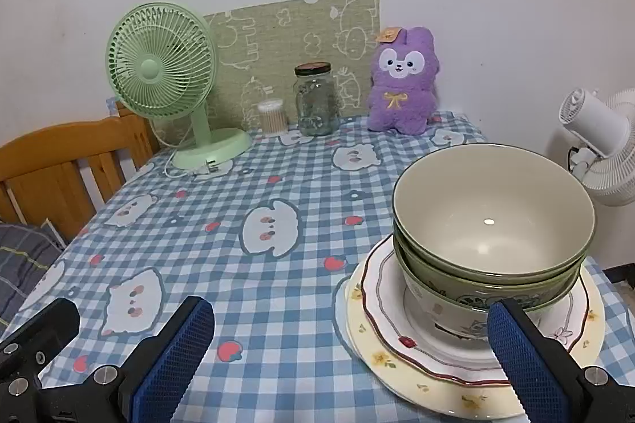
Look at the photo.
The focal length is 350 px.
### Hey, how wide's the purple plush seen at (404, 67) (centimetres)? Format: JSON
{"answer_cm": 12.0}

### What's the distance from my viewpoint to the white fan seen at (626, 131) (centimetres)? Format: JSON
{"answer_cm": 57.6}

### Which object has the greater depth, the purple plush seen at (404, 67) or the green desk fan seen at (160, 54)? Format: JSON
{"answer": "purple plush"}

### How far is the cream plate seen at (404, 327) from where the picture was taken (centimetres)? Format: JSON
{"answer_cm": 22.7}

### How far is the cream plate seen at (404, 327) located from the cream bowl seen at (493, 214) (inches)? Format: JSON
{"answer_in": 4.1}

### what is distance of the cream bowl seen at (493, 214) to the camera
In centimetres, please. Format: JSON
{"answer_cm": 24.4}

